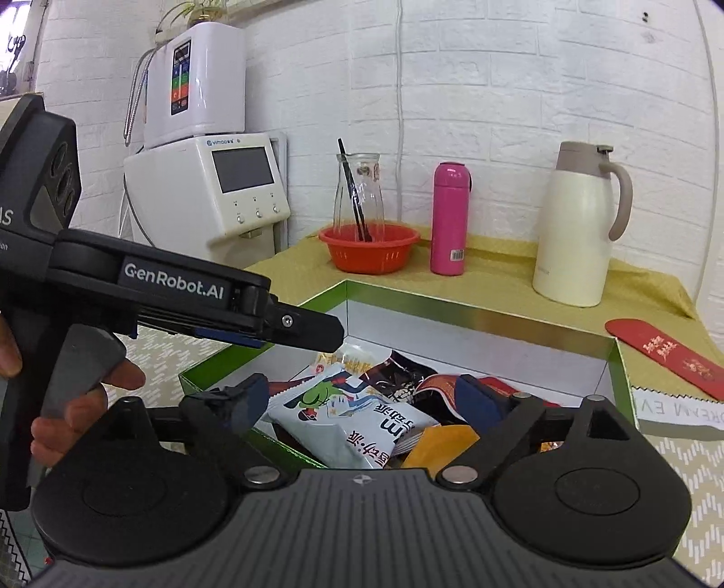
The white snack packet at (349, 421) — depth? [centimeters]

The depth is 19.2 centimeters.

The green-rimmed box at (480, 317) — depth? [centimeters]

The depth is 29.4 centimeters.

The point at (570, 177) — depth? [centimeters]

The depth is 42.5 centimeters.

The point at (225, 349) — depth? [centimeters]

The depth is 23.2 centimeters.

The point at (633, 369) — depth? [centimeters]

The depth is 29.6 centimeters.

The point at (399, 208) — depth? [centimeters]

The depth is 69.1 centimeters.

